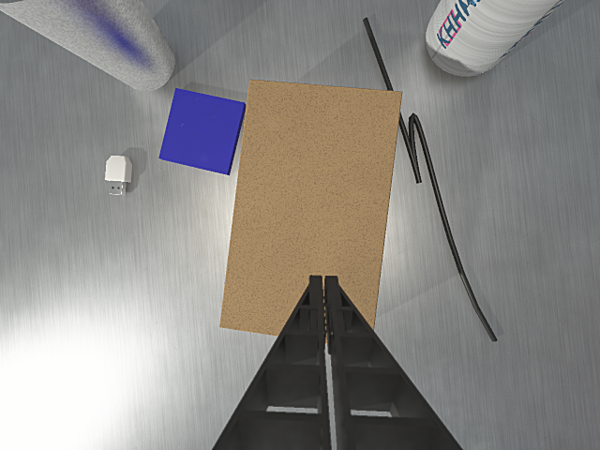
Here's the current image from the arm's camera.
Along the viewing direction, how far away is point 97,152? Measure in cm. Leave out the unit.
24
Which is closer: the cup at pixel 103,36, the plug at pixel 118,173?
cup
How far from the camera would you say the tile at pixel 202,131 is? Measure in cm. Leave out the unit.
23
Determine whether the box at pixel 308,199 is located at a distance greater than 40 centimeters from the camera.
nope
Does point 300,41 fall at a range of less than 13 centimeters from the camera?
nope
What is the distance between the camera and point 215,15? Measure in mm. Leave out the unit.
233
